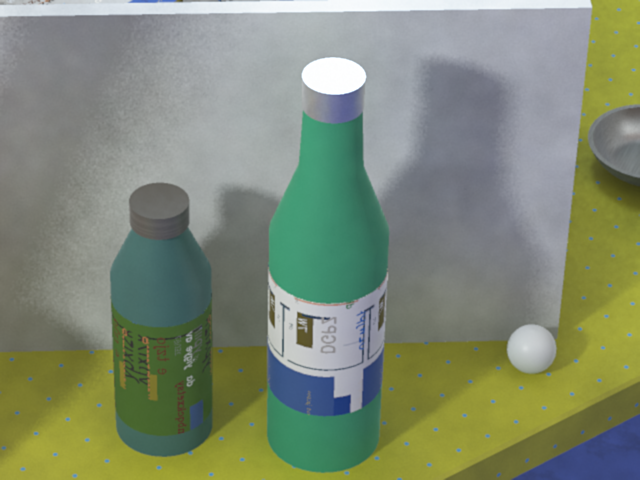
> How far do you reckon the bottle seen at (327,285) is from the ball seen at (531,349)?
0.6ft.
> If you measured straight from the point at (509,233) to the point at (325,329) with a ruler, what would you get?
0.5ft.
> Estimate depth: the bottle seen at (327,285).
4.0ft.
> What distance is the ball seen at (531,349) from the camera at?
4.4ft.
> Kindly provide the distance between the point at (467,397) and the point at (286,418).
0.4ft.
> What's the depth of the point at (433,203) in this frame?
4.4ft.
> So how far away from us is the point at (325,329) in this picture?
4.1ft.
